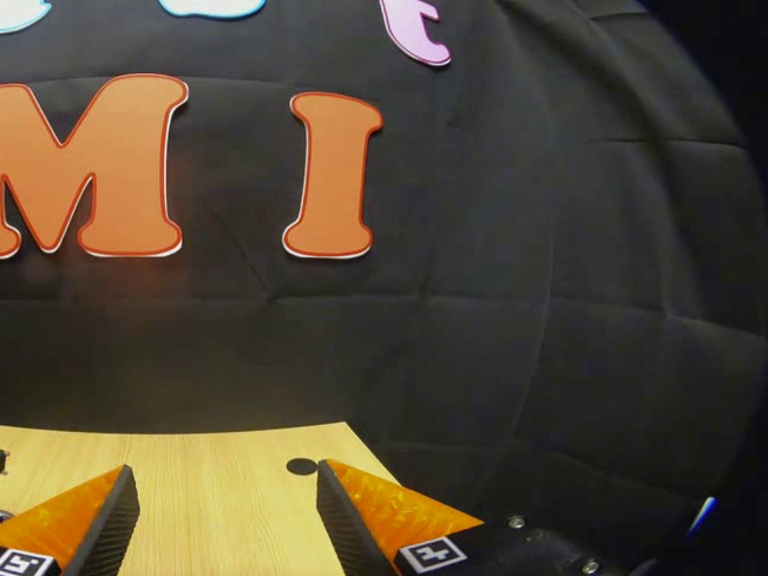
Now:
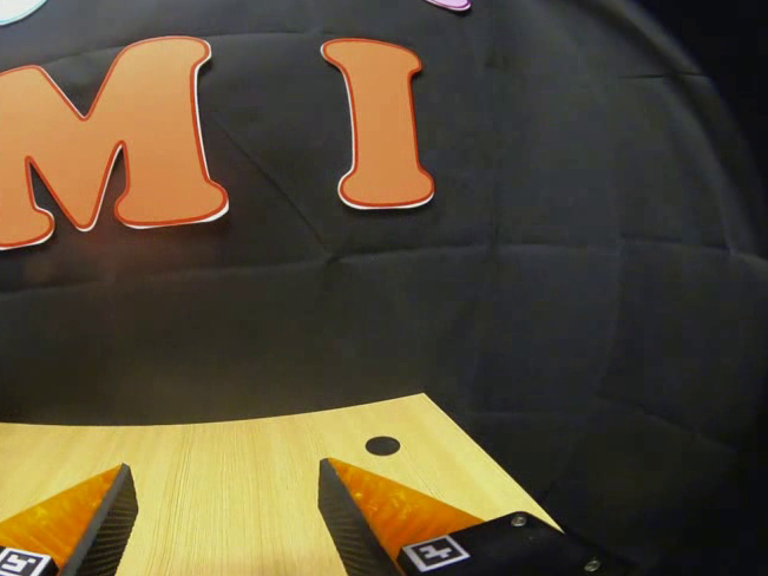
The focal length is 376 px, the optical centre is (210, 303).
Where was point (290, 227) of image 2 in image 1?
[234, 266]
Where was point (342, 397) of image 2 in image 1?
[267, 420]
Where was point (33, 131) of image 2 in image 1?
[12, 151]
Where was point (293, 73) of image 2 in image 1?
[260, 123]
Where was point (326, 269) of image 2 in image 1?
[261, 307]
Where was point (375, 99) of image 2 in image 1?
[331, 154]
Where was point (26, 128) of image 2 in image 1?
[6, 146]
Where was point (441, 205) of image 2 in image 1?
[377, 257]
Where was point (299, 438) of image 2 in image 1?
[226, 454]
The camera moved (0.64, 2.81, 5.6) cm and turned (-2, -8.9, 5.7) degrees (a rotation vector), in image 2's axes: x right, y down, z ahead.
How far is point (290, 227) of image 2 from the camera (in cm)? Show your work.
Match in image 1: (234, 266)
Lens distortion: too large to triangulate
Depth ≈ 50.2 cm
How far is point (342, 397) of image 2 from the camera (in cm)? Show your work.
Match in image 1: (267, 420)
Lens distortion: too large to triangulate
Depth ≈ 60.3 cm
